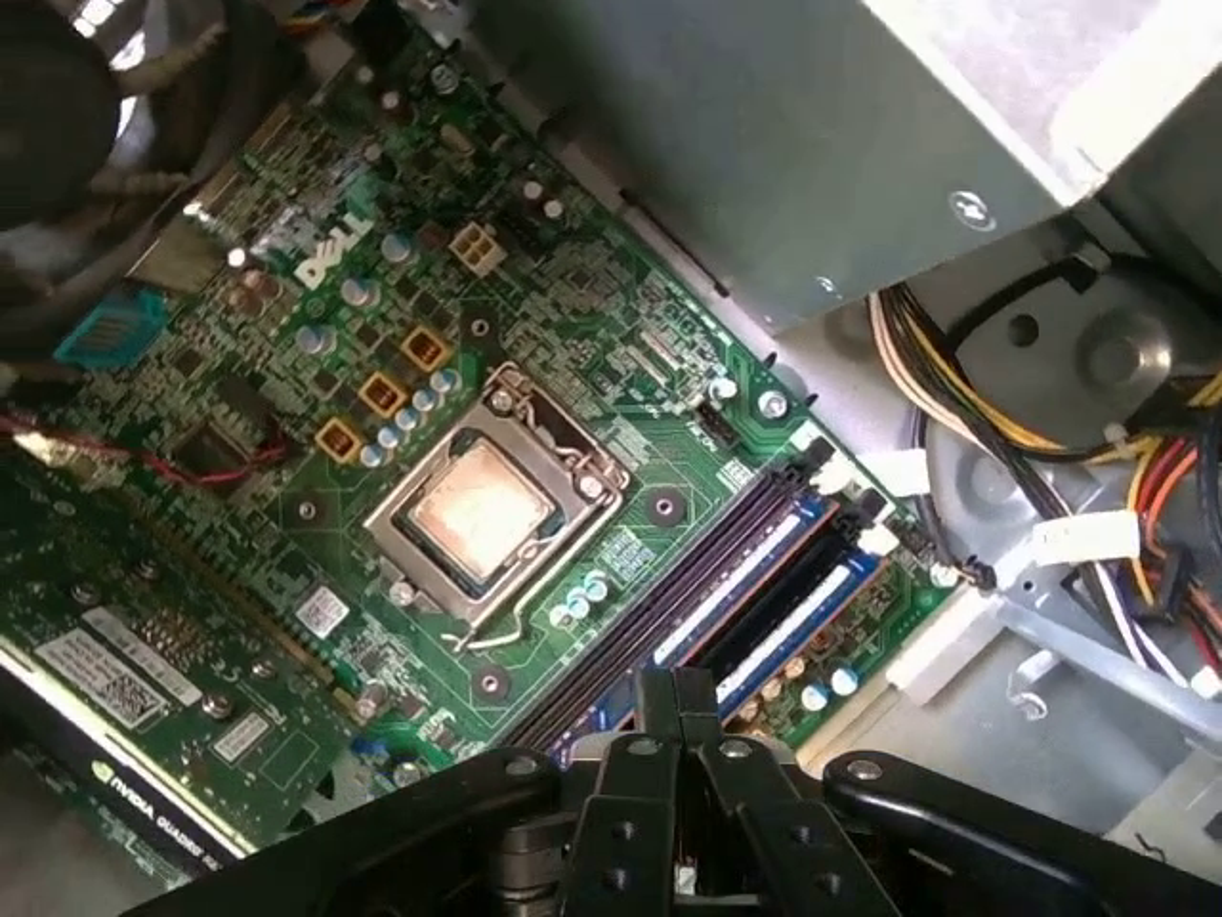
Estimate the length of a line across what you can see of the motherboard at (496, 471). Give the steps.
Physical size ≈ 17.5 cm
Edge pixels: (188, 791), (679, 283)
Size in the image = sqrt((679 - 188)^2 + (791 - 283)^2) = 707 px
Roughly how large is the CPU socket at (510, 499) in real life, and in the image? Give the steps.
Physical size ≈ 6.8 cm
Edge pixels: (424, 597), (577, 424)
Size in the image = sqrt((577 - 424)^2 + (597 - 424)^2) = 231 px
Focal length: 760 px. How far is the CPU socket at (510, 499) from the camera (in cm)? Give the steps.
Depth = focal length * physical size / size in the image = 760 * 6.8 / 231 = 22.4 cm
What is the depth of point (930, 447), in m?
0.231
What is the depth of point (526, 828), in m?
0.102
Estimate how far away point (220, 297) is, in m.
0.220
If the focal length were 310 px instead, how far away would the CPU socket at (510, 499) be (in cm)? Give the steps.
Depth = focal length * physical size / size in the image = 310 * 6.8 / 231 = 9.1 cm
